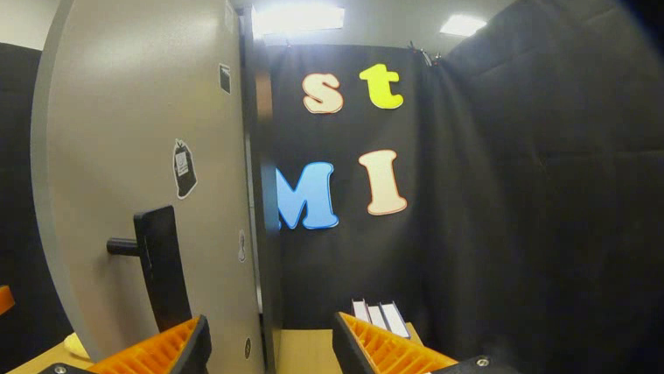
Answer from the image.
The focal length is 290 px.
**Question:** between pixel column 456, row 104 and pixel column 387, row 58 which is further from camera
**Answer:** pixel column 387, row 58

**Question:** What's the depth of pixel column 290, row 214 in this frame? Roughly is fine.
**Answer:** 92 centimeters

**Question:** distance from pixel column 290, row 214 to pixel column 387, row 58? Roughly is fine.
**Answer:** 82 centimeters

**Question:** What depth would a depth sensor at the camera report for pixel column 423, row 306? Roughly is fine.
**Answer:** 90 centimeters

